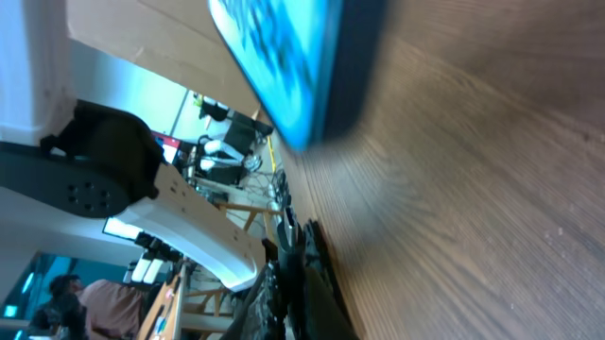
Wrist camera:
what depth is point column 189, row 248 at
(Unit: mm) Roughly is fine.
353 mm.

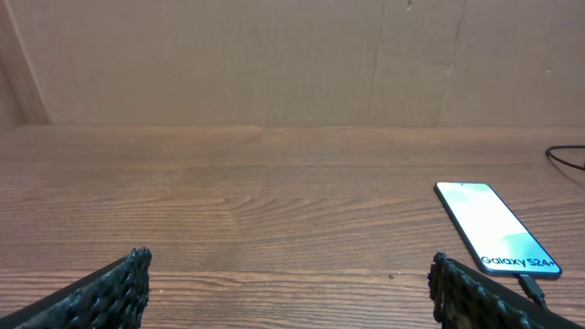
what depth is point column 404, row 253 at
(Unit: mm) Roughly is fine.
320 mm.

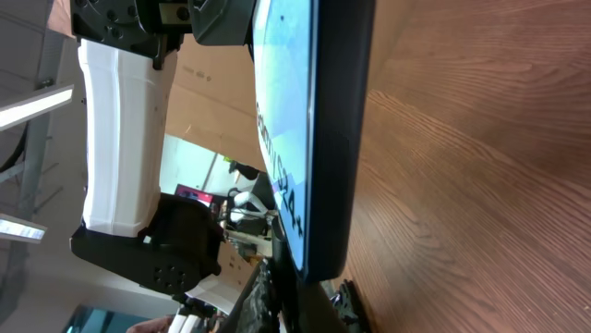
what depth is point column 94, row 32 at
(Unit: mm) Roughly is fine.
206 mm.

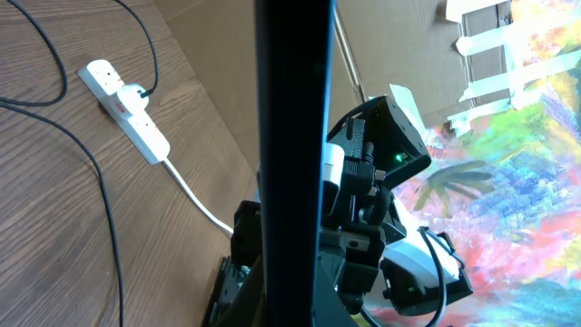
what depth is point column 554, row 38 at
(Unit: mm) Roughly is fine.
796 mm.

